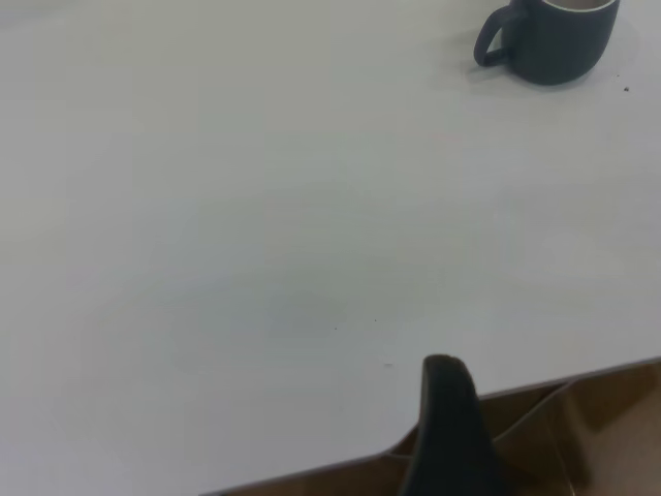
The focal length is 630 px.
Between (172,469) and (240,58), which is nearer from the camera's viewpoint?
(172,469)

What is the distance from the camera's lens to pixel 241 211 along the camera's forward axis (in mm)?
530

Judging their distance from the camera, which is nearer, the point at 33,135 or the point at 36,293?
the point at 36,293

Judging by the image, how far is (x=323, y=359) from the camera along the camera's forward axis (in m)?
0.477

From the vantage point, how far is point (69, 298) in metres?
0.499

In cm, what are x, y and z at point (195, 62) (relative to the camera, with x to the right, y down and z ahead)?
(-13.2, -18.1, 59.5)

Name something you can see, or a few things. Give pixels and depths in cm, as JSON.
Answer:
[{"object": "grey cup", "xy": [547, 47], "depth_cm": 53.7}]

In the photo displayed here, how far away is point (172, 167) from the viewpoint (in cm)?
54.8

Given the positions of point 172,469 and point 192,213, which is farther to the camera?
point 192,213

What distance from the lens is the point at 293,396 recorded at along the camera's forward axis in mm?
466

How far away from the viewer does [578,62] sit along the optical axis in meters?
0.551

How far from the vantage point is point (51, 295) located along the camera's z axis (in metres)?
0.500

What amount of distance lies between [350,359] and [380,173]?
0.166 meters

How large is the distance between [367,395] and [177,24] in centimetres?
39.9

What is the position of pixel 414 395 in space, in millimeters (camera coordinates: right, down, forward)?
(56, 103, 464)

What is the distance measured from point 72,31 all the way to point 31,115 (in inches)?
3.96

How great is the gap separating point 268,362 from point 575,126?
0.337m

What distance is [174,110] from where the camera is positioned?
0.572 m
